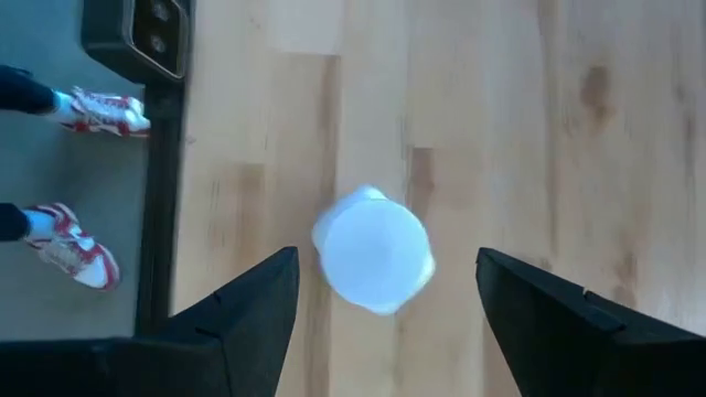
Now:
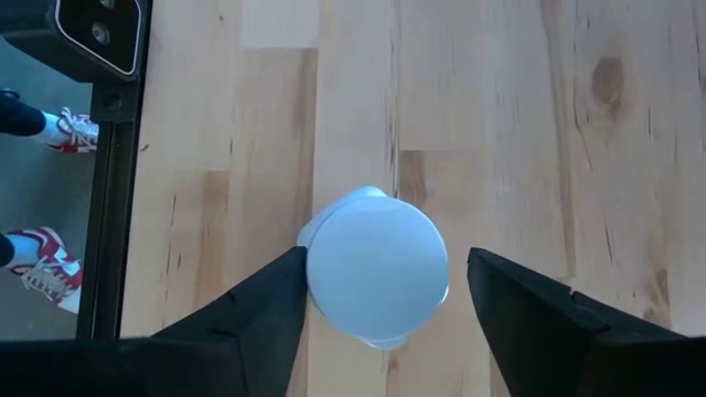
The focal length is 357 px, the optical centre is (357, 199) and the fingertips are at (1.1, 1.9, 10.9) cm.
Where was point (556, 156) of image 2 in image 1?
[546, 153]
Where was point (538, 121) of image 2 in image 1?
[532, 122]
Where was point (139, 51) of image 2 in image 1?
[186, 55]
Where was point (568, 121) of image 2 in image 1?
[558, 122]
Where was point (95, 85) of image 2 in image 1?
[147, 86]
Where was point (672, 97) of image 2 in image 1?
[650, 104]
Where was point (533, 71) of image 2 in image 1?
[529, 76]
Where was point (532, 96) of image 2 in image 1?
[527, 99]
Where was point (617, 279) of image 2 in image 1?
[592, 261]
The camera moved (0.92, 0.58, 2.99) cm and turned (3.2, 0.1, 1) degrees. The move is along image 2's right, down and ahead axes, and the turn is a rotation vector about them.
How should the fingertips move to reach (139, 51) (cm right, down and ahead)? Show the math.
Same point in image 1: (186, 55)
Lens distortion: small
Corrected for the turn = (186, 55) rotated by (-3.2, -0.1, -1) degrees = (186, 81)
Parallax in x = 186 - 139 = 47 px
Pixels from centre = 186 - 357 = -171 px
Depth = (focal length * move right - pixels from centre * move ahead) / parallax = (357 * 0.92 - (-171) * 2.99) / 47 = (328.44 - (-511.29)) / 47 = 839.73 / 47 = 17.9 cm
Right of the camera ≈ -11.1 cm
Down from the camera ≈ -7.5 cm
From the fingertips = (right, down, depth) - fingertips = (-11.1, -7.5, 17.9) - (1.1, 1.9, 10.9) = (-12.2, -9.4, 7.0) cm
Is that point where the fingertips would close? no
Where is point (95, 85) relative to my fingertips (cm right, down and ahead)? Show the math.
Same point in image 1: (147, 86)
Lens distortion: small
Corrected for the turn = (147, 86) rotated by (-3.2, -0.1, -1) degrees = (148, 111)
Parallax in x = 148 - 95 = 53 px
Pixels from centre = 148 - 357 = -209 px
Depth = (focal length * move right - pixels from centre * move ahead) / parallax = (357 * 0.92 - (-209) * 2.99) / 53 = (328.44 - (-624.91)) / 53 = 953.35 / 53 = 18.0 cm
Right of the camera ≈ -13.4 cm
Down from the camera ≈ -5.8 cm
From the fingertips = (right, down, depth) - fingertips = (-13.4, -5.8, 18.0) - (1.1, 1.9, 10.9) = (-14.5, -7.7, 7.1) cm
Is that point where the fingertips would close? no
